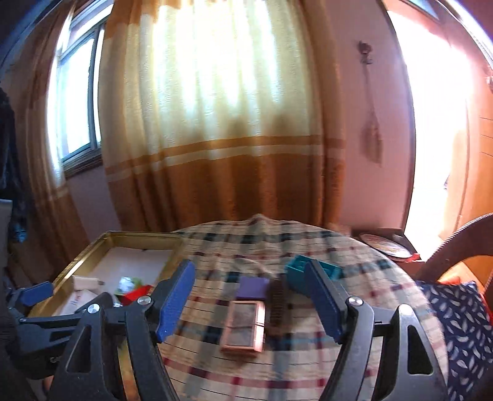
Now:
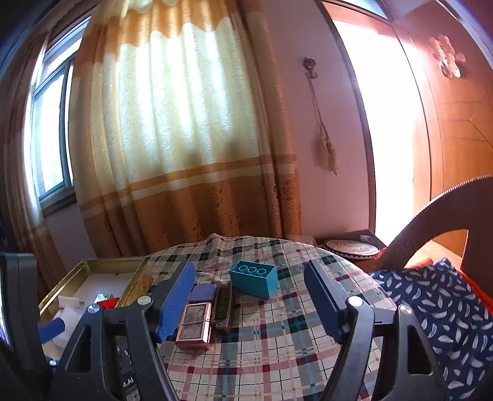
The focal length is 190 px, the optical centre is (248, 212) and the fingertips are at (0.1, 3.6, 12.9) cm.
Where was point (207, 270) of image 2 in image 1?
[252, 257]
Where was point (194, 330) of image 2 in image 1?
[244, 335]
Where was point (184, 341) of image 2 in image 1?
[233, 348]
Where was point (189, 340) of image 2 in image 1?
[239, 348]
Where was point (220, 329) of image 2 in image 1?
[274, 335]
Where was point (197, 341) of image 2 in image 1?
[249, 349]
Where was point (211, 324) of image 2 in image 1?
[266, 329]
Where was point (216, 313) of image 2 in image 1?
[270, 316]
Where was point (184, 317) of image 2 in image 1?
[231, 317]
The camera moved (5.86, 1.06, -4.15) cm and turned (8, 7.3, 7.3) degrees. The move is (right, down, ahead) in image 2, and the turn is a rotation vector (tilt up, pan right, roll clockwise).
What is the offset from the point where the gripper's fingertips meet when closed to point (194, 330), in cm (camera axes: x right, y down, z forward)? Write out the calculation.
Same point in image 1: (244, 335)
Lens distortion: large, but it has little effect on this depth
Corrected for the turn = (244, 335) rotated by (-8, -7.3, -7.3) degrees = (237, 379)
Disparity in y = 379 - 330 = 49 px
Pixels from centre = 379 - 212 = 167 px
Depth = (focal length · move down - pixels from centre · move ahead) / disparity = (190 · 1.06 - 167 · (-4.15)) / 49 = (201.4 - (-693.05)) / 49 = 894.45 / 49 = 18.3 cm
Right of the camera ≈ -6.2 cm
Down from the camera ≈ 13.7 cm
From the fingertips = (right, down, depth) - fingertips = (-6.2, 13.7, 18.3) - (0.1, 3.6, 12.9) = (-6.3, 10.1, 5.4) cm
Between the fingers? no
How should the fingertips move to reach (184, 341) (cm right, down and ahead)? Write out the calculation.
Same point in image 1: (233, 348)
Lens distortion: large, but it has little effect on this depth
Corrected for the turn = (233, 348) rotated by (-8, -7.3, -7.3) degrees = (227, 398)
Disparity in y = 398 - 341 = 57 px
Pixels from centre = 398 - 212 = 186 px
Depth = (focal length · move down - pixels from centre · move ahead) / disparity = (190 · 1.06 - 186 · (-4.15)) / 57 = (201.4 - (-771.9)) / 57 = 973.3 / 57 = 17.1 cm
Right of the camera ≈ -7.3 cm
Down from the camera ≈ 14.6 cm
From the fingertips = (right, down, depth) - fingertips = (-7.3, 14.6, 17.1) - (0.1, 3.6, 12.9) = (-7.4, 11.0, 4.2) cm
Between the fingers? no
